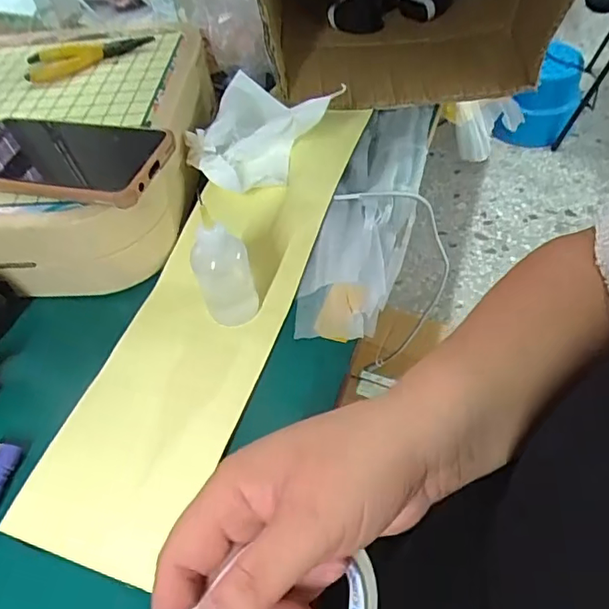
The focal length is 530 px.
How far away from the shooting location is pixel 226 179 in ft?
1.440

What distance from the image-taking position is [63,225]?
35.8 cm

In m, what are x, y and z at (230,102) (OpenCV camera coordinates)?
(-0.065, -0.178, 0.466)

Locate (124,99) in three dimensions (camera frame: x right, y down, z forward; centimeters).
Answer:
(-21.8, -24.9, 64.1)

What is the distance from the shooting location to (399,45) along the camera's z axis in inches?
23.73

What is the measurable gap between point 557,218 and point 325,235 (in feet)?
4.071

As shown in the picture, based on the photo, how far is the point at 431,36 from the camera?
0.602 meters

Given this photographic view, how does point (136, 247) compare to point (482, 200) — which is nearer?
point (136, 247)

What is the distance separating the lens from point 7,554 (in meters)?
0.301

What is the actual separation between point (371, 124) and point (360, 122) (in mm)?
13

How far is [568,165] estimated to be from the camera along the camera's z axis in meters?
1.558

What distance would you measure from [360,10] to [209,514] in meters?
0.643

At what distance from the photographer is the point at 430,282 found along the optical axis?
4.455 feet

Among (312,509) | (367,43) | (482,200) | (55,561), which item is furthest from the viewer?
(482,200)

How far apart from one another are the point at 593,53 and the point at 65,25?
170.3cm

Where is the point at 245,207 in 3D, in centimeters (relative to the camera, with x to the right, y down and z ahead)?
(-4.7, -7.8, 42.2)

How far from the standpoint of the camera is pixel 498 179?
152.7 centimetres

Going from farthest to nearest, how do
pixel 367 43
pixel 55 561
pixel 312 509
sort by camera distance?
1. pixel 367 43
2. pixel 55 561
3. pixel 312 509

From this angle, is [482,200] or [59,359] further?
[482,200]

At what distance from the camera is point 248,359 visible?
0.367 meters

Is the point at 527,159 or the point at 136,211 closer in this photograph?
the point at 136,211

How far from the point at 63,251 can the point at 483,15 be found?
54.6 centimetres

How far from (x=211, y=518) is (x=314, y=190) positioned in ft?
1.037
